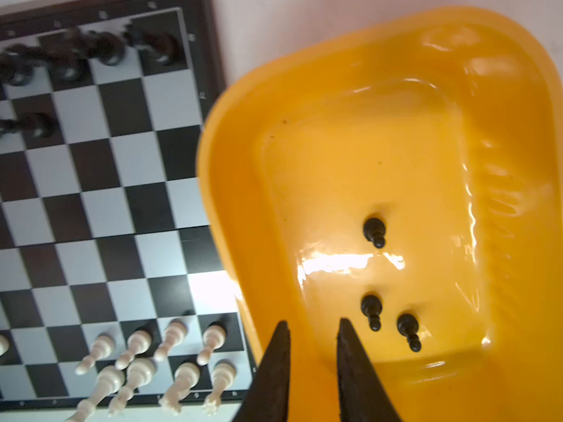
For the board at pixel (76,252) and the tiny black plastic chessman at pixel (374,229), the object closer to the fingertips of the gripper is the tiny black plastic chessman.
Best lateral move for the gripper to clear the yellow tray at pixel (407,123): left.
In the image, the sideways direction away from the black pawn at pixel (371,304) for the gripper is left.
